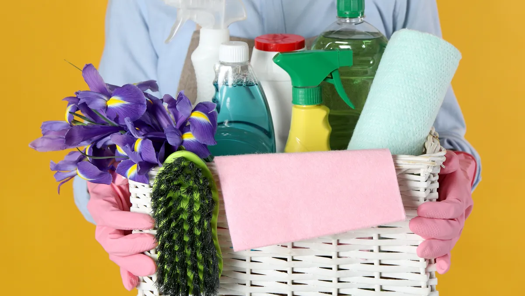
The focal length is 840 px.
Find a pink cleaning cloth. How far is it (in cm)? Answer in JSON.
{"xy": [307, 194], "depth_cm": 91.1}
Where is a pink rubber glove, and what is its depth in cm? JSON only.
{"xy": [446, 210], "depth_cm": 96.7}
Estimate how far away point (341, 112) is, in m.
1.097
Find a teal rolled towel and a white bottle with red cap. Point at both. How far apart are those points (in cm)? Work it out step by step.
Teal rolled towel: pixel (406, 93), depth ≈ 96.5 cm
White bottle with red cap: pixel (276, 80), depth ≈ 105.9 cm
Difference across the image ≈ 14.8 cm
Depth difference = 105.9 - 96.5 = 9.4 cm
Distance = √(difference across the image² + depth difference²) = √(14.8² + 9.4²) = 17.5 cm
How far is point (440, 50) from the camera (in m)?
0.964
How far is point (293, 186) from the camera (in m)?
0.908
